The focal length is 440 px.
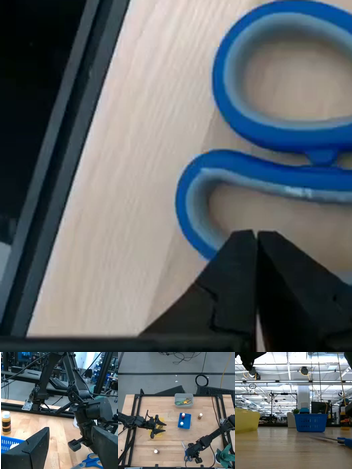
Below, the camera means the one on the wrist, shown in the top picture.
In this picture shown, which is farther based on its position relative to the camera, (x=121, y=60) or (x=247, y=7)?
(x=121, y=60)

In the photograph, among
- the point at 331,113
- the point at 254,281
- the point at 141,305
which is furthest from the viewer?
the point at 141,305

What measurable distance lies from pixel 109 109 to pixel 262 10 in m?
0.060

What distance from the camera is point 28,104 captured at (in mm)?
456

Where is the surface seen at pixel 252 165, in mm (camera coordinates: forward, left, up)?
(108, -19, 3)

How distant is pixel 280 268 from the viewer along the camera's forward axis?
0.080 metres

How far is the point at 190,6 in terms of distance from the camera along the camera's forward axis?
0.435 ft

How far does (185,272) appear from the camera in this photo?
0.126 meters

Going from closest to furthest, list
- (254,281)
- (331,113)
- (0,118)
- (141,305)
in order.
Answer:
1. (254,281)
2. (331,113)
3. (141,305)
4. (0,118)

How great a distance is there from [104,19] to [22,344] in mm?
134

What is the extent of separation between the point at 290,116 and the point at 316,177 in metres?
0.021

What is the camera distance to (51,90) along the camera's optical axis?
1.490 ft

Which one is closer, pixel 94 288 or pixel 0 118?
pixel 94 288

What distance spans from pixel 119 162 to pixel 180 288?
0.145 feet

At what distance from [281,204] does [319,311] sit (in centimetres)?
5.0

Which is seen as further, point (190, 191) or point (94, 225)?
point (94, 225)

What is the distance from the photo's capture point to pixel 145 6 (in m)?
0.141

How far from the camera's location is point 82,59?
155 millimetres

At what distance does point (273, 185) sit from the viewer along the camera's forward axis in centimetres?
10.4

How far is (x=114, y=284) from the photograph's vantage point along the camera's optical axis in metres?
0.138

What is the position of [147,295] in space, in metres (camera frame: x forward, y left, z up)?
(0.132, 0.008, -0.036)

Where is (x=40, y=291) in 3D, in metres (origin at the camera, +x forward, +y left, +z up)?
(0.155, 0.047, -0.040)

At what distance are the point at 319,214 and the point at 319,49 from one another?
43 mm
